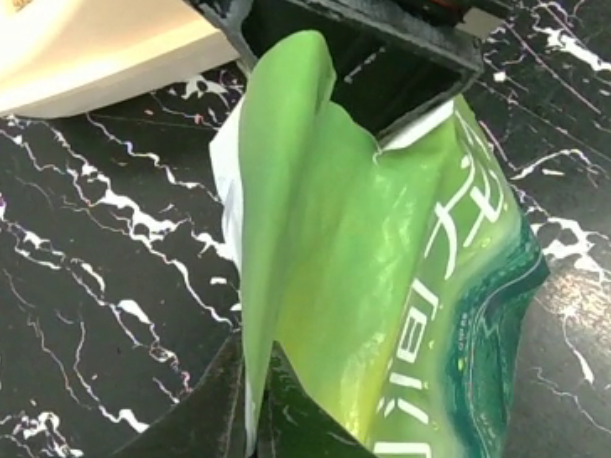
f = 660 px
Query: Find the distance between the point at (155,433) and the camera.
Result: 8.7 centimeters
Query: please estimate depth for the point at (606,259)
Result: 36.4 centimeters
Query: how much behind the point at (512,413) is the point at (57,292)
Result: 9.3 centimeters
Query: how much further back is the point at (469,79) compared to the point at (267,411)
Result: 7.2 centimeters
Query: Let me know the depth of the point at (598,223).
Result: 36.8 centimeters
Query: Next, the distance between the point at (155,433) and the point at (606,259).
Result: 33.2 centimeters
